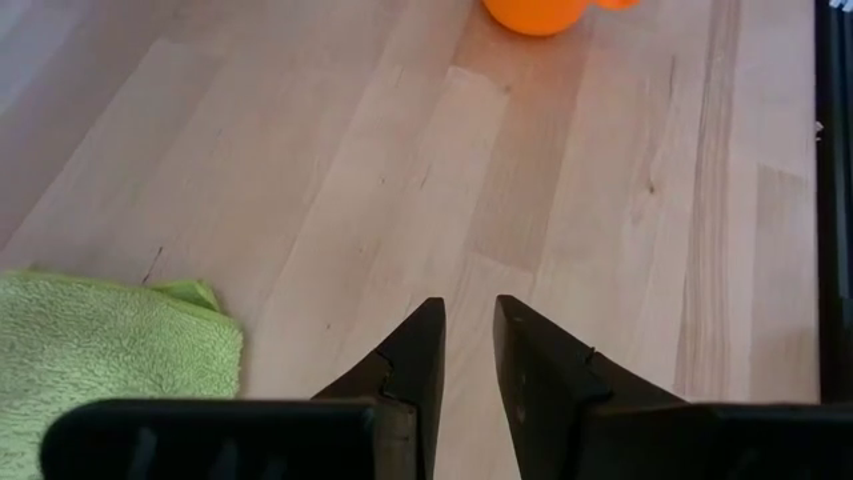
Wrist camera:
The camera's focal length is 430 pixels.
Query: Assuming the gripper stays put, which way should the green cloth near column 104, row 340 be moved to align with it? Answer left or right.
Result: Right
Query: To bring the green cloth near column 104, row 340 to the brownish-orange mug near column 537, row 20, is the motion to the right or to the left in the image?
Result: Right
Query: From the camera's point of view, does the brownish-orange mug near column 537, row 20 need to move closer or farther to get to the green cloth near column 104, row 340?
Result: Closer
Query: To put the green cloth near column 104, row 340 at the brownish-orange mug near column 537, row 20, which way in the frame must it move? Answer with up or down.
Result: Up
